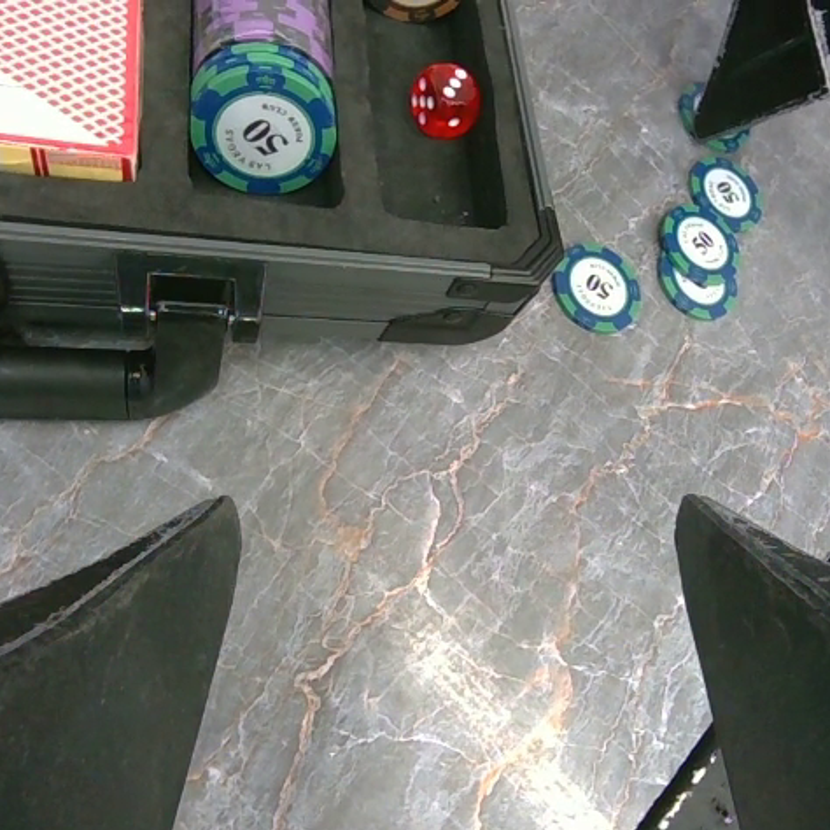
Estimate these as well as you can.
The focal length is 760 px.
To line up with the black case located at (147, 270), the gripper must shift left.
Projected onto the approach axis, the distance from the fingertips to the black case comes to 0.067 m.
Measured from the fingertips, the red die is 0.160 m away.
